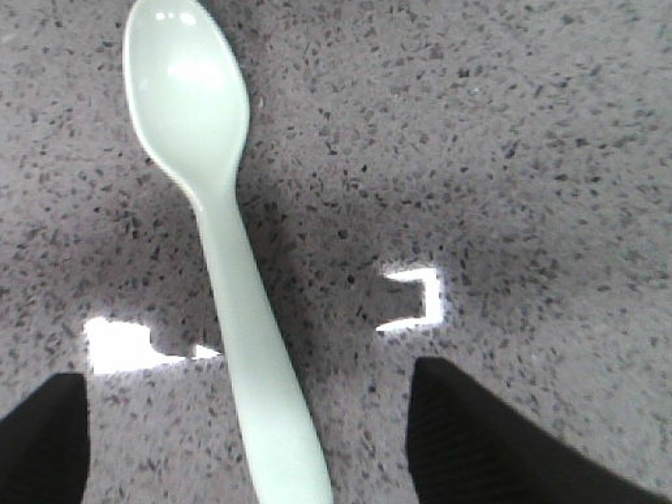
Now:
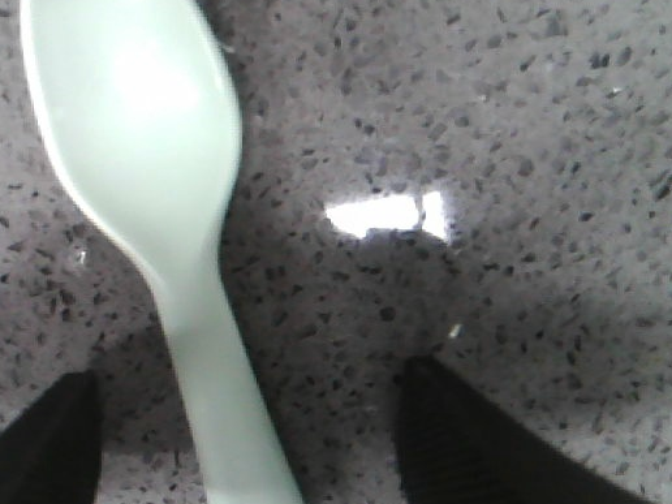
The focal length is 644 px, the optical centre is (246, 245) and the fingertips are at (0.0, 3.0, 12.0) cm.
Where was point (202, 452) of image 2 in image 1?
[220, 313]
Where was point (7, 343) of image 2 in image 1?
[96, 253]
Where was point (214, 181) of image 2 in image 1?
[232, 135]
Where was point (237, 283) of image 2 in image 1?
[246, 212]
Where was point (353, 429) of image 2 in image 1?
[322, 314]
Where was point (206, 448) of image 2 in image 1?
[223, 309]
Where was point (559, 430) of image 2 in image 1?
[458, 315]
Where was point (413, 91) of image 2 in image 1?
[353, 91]
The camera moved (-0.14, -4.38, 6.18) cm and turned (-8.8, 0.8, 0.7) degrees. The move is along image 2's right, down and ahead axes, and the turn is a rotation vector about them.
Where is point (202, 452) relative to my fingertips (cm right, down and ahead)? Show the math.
Match in image 1: (220, 313)
Lens distortion: small
Without the rotation = (220, 313) rotated by (8.8, -0.8, -0.7) degrees = (211, 214)
Shift in y = 214 - 452 = -238 px
Pixels from centre = 214 - 245 = -31 px
Depth = (focal length * move down - pixels from centre * move ahead) / shift = (644 * (-4.38) - (-31) * 6.18) / (-238) = (-2820.72 - (-191.58)) / (-238) = -2629.14 / (-238) = 11.0 cm
Right of the camera = (x - centre x) * depth / focal length = (202 - 246) * 11.0 / 644 = -0.8 cm
Down from the camera = (y - centre y) * depth / focal length = (452 - 245) * 11.0 / 644 = 3.5 cm
From the fingertips = (right, down, depth) - fingertips = (-0.8, 3.5, 11.0) - (0.0, 3.0, 12.0) = (-0.8, 0.5, -1.0) cm
Is that point where the fingertips would close? yes
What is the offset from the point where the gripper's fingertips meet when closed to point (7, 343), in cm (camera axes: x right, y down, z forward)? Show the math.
Match in image 1: (96, 253)
Lens distortion: small
Without the rotation = (96, 253) rotated by (8.8, -0.8, -0.7) degrees = (84, 155)
Shift in y = 155 - 343 = -188 px
Pixels from centre = 155 - 245 = -90 px
Depth = (focal length * move down - pixels from centre * move ahead) / shift = (644 * (-4.38) - (-90) * 6.18) / (-188) = (-2820.72 - (-556.2)) / (-188) = -2264.52 / (-188) = 12.0 cm
Right of the camera = (x - centre x) * depth / focal length = (7 - 246) * 12.0 / 644 = -4.5 cm
Down from the camera = (y - centre y) * depth / focal length = (343 - 245) * 12.0 / 644 = 1.8 cm
From the fingertips = (right, down, depth) - fingertips = (-4.5, 1.8, 12.0) - (0.0, 3.0, 12.0) = (-4.5, -1.2, 0.0) cm
Is that point where the fingertips would close? maybe
